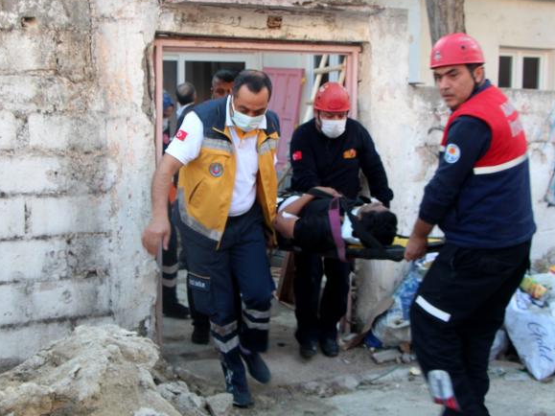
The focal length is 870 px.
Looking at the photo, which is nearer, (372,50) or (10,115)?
(10,115)

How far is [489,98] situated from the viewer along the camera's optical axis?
4216 mm

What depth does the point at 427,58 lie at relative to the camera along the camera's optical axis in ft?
35.6

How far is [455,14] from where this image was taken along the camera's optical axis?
9.76 metres

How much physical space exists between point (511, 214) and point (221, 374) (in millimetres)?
2202

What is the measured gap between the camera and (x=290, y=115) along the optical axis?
37.7 ft

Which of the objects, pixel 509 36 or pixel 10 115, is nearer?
pixel 10 115

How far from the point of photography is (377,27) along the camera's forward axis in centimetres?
606

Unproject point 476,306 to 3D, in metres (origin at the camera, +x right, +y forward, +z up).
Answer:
(0.98, 4.27, -0.48)

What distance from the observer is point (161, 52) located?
17.6 ft

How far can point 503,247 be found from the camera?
4199mm

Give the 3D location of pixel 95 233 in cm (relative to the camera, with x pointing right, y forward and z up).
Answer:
(-106, 511, -15)

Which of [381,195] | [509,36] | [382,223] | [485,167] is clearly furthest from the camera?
[509,36]

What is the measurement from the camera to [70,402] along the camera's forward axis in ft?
11.5

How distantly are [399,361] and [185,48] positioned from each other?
8.13 ft

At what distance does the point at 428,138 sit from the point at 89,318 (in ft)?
9.16

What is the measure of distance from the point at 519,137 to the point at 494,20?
7836 millimetres

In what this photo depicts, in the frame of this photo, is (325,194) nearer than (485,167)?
No

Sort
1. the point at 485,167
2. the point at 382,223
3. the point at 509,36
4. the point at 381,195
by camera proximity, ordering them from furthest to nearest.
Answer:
the point at 509,36 → the point at 381,195 → the point at 382,223 → the point at 485,167

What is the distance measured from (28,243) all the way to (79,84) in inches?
37.0

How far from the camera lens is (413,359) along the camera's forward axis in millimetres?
5853

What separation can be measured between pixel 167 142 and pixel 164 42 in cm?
200

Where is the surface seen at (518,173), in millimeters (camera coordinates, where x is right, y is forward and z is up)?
(1169, 4229, 170)
